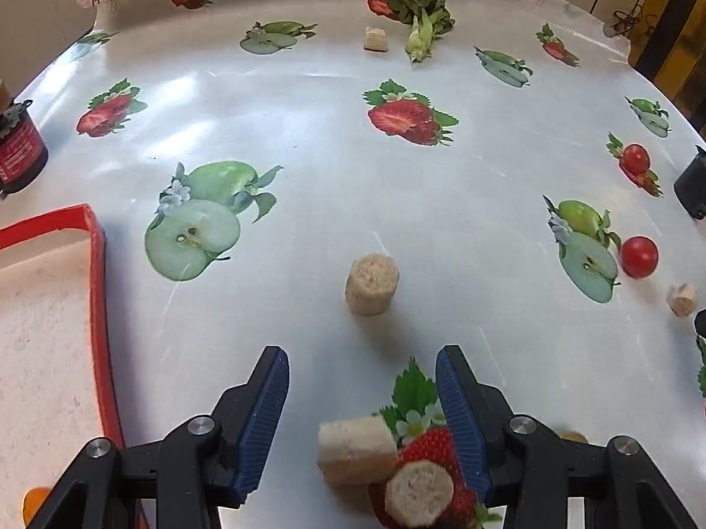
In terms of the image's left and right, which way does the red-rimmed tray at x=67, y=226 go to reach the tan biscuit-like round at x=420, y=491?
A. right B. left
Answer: A
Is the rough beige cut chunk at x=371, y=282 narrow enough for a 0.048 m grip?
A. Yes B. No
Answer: A
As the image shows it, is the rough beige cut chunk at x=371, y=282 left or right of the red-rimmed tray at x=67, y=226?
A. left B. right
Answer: B
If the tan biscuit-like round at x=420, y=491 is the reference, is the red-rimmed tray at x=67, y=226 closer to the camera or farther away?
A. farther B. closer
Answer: A
